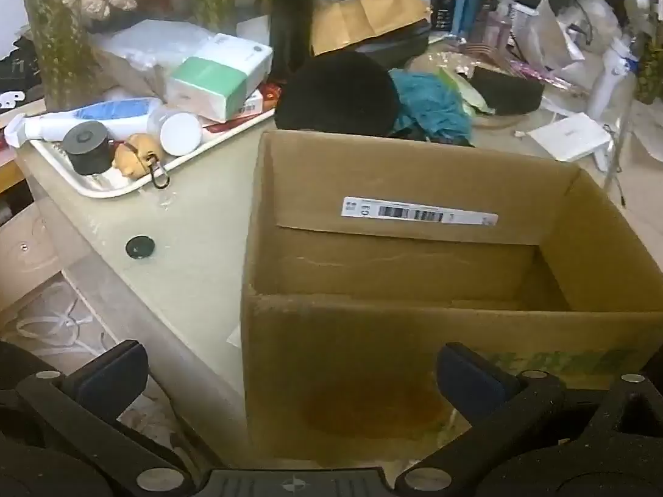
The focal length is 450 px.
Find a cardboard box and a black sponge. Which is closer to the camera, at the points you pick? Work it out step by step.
Cardboard box: pixel (511, 257), depth ≈ 37.1 cm
Black sponge: pixel (339, 92), depth ≈ 49.2 cm
Compare the depths: 37.1 < 49.2
Closer to the camera: cardboard box
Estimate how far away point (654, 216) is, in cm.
114.6
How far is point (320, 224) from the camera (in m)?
0.35
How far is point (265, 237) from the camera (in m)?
0.27
